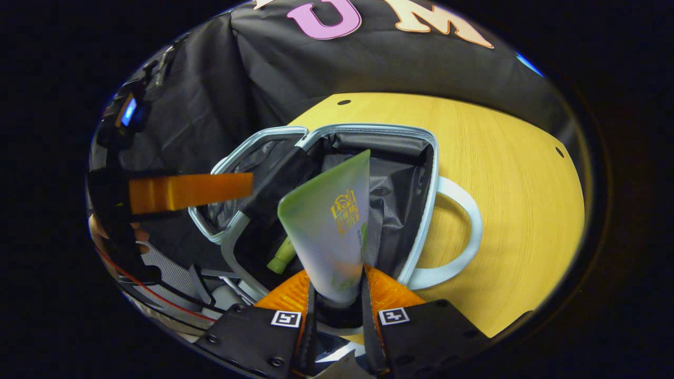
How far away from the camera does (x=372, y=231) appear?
0.223 metres

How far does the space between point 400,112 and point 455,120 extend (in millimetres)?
161

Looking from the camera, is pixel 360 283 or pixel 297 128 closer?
pixel 360 283

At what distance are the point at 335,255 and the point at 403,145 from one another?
236 mm

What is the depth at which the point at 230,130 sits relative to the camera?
61.1 cm

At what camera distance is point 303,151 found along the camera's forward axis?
0.918 ft

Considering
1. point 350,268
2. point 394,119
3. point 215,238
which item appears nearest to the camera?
point 350,268

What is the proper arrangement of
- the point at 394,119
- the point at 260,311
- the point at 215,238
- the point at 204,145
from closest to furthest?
the point at 260,311
the point at 215,238
the point at 394,119
the point at 204,145

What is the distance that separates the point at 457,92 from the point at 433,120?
263 mm

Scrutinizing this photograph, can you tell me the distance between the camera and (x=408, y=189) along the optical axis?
0.784ft

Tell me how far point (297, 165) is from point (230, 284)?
77.9cm

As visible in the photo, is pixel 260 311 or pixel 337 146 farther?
pixel 337 146

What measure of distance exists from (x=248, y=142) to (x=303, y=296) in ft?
1.416

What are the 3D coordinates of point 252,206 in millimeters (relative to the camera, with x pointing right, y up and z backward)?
(-122, -19, -218)

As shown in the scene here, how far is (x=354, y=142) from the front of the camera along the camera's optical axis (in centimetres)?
29.6

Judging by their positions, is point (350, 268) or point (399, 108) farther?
point (399, 108)

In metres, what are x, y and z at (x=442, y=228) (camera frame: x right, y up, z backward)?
(0.148, -0.054, -0.197)

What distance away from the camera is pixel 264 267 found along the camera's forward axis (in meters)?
0.213

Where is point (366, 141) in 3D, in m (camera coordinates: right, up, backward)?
(0.051, 0.108, -0.281)

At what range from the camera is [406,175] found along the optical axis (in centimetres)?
25.3

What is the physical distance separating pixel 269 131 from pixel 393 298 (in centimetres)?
45.4

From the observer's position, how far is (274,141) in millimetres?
386

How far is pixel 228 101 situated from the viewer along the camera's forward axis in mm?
499
